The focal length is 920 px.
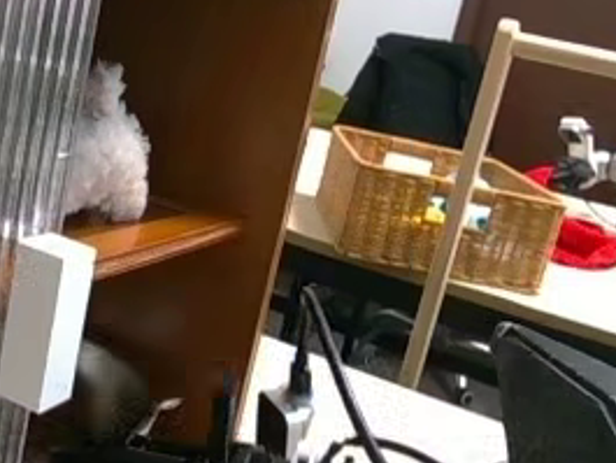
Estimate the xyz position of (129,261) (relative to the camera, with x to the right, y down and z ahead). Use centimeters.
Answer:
(-8.1, 1.4, 40.7)

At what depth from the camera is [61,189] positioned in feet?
1.051

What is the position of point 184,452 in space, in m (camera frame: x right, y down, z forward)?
(-0.062, 0.111, 0.453)

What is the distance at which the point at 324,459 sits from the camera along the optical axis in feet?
1.410

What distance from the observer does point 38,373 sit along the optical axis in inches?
12.19

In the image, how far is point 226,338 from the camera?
21.36 inches

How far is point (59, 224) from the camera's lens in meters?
0.325

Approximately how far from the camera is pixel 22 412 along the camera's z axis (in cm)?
33.7

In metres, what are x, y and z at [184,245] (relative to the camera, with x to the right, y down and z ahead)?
(-0.062, 0.007, 0.455)

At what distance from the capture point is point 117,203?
443mm

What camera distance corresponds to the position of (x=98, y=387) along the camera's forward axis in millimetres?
469

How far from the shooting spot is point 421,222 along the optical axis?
126.4cm

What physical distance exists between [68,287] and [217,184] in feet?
0.735
